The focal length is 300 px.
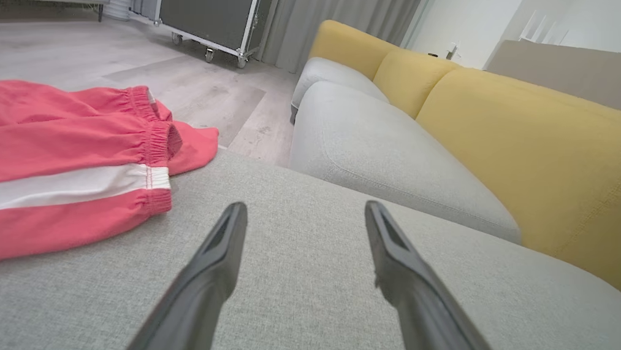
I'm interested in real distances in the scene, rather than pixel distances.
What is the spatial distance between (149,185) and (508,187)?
98.1 centimetres

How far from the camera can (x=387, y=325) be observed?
24.3cm

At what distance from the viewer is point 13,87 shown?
262 millimetres

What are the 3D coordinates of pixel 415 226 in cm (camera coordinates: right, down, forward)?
(14.8, 7.3, 42.2)

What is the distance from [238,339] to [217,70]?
2452 millimetres

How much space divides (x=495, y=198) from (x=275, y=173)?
2.381ft

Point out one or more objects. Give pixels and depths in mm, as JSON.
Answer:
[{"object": "gathered waistband", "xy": [154, 136], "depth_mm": 256}]

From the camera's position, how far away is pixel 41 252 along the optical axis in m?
0.189

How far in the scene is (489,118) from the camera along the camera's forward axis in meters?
1.110

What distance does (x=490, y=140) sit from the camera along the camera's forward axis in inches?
41.44

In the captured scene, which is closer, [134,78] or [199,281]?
[199,281]

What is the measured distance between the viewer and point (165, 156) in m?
0.256

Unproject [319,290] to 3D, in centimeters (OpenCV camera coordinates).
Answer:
(0.8, 9.8, 25.1)

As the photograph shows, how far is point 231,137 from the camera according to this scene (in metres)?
1.418

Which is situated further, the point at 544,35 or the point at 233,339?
the point at 544,35

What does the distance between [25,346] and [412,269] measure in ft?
0.676

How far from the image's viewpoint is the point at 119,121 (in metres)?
0.249

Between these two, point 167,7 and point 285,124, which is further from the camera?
point 167,7
